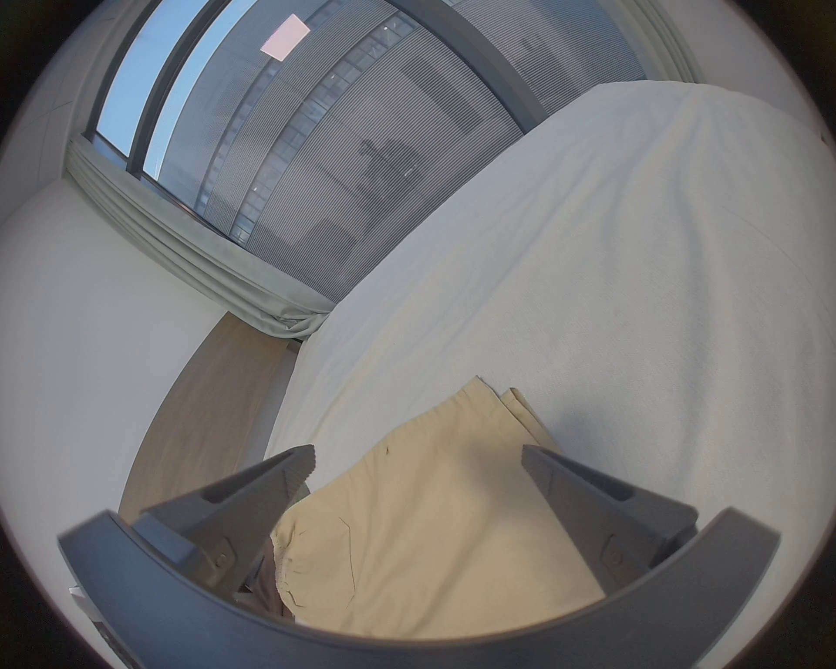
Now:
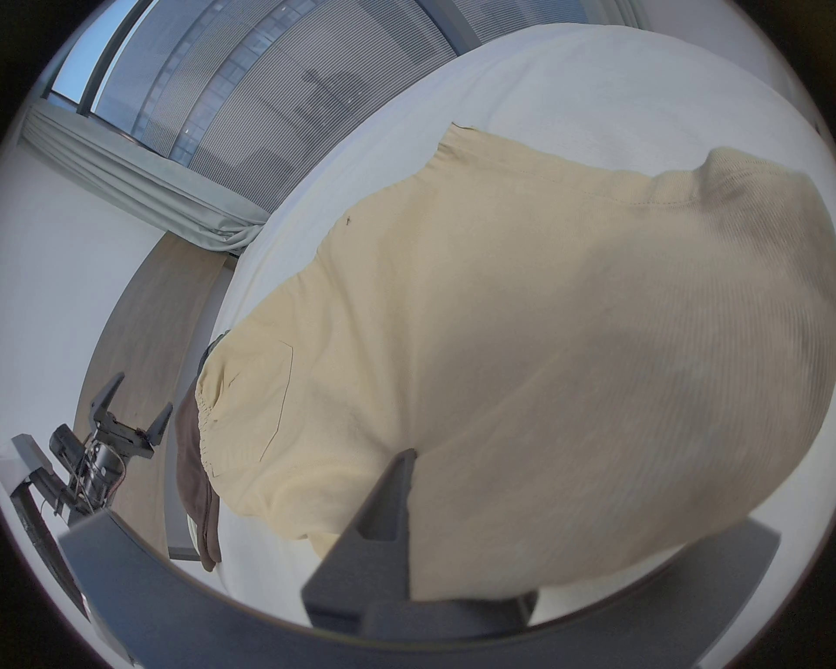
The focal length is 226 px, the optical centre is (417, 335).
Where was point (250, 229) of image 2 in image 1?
[313, 318]
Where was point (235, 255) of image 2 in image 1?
[298, 340]
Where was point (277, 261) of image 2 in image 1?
[351, 435]
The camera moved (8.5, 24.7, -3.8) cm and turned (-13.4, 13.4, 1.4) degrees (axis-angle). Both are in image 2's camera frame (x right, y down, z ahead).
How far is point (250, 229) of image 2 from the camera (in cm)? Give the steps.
Match in image 1: (313, 318)
Lens distortion: too large to triangulate
Estimated depth ~ 95.9 cm
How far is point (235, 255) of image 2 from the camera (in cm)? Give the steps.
Match in image 1: (298, 340)
Lens distortion: too large to triangulate
Estimated depth ~ 105.3 cm
